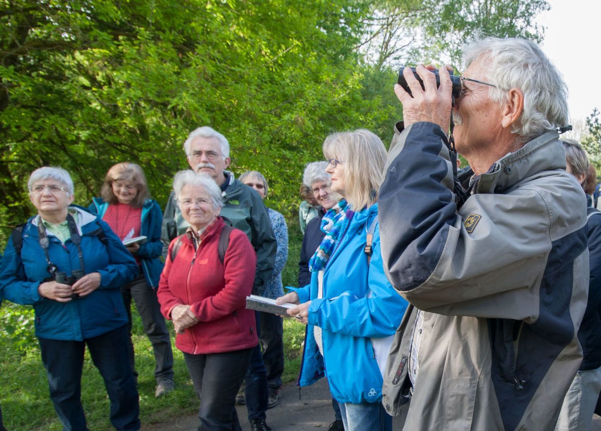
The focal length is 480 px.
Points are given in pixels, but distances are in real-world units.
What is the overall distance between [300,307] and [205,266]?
1002 millimetres

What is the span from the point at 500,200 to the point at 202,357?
242cm

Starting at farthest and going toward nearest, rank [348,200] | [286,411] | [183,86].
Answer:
[183,86]
[286,411]
[348,200]

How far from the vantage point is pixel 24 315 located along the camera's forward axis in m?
6.08

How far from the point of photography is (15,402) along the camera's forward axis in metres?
4.39

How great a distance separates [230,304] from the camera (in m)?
3.07

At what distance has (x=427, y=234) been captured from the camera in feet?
3.88

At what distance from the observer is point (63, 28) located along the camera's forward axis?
593 centimetres

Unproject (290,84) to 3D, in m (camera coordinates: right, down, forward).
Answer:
(-0.15, -2.04, 7.51)

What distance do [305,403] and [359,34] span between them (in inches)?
551

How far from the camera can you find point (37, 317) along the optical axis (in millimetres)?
3402

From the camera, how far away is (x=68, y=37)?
6.26 metres

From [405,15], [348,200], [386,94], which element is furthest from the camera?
[405,15]

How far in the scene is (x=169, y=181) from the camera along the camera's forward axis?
6.52 m

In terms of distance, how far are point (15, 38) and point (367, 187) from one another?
5.94m

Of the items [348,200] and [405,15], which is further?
[405,15]

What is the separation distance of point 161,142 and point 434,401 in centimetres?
625

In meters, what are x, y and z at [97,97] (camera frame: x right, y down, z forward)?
(-2.46, -1.43, 5.84)

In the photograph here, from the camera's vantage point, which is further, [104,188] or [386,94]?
[386,94]

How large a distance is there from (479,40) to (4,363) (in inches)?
231

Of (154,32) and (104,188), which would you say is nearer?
(104,188)

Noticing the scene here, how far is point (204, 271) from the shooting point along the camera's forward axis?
3133 millimetres

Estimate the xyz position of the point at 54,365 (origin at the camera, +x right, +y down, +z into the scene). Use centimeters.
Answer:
(-174, 106, 340)
